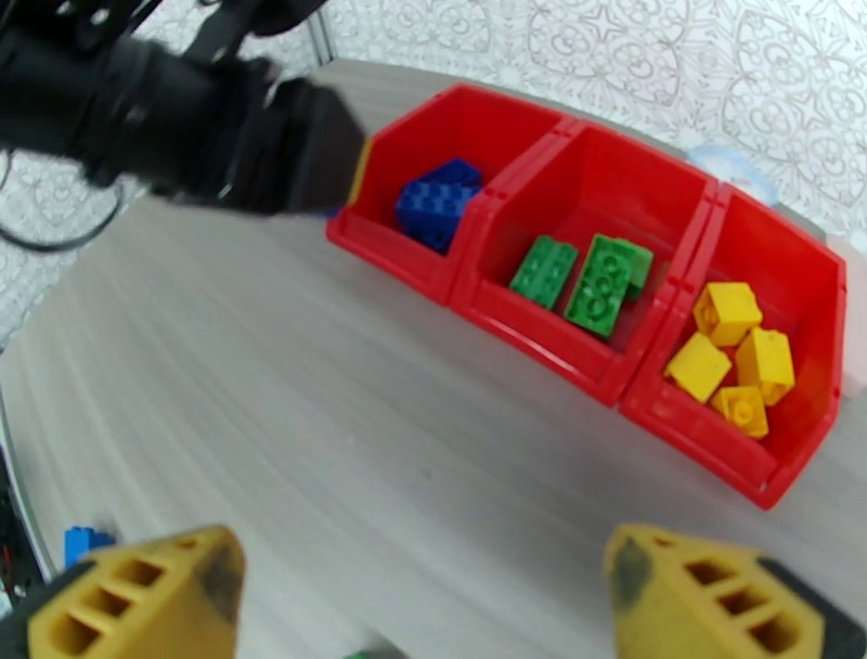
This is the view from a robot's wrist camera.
Estimate the straight-line distance from the gripper tips to the green brick located at (543, 273). Roughly is fine. Reply in plain English. -> About 0.24 metres from the green brick located at (543, 273).
Along the tool's pointing axis, how far past the tip is the blue lego located at (79, 539)? Roughly is fine. Reply in plain English. -> About 0.06 metres along the axis.
How far left or right of the fingertips is the blue lego located at (79, 539)? Roughly is fine. Reply in plain English. -> It comes to 0.25 metres left.
Along the direction of approach, how far does the red three-bin tray located at (567, 179) lie ahead of the tips? Roughly is fine. Reply in plain English. -> The red three-bin tray located at (567, 179) is 0.28 metres ahead.
Estimate how far the red three-bin tray located at (567, 179) sits to the left or right of the gripper tips. Roughly is fine. Reply in plain English. -> Something like 0.10 metres right.
Identify whether the end effector should move up or down in the wrist image to point at the blue lego located at (79, 539). Reply in plain English. -> Down, in its own frame.
In the gripper's camera frame: up or down to point at the red three-bin tray located at (567, 179)? Reply in plain English. -> It has to go up to point at the red three-bin tray located at (567, 179).
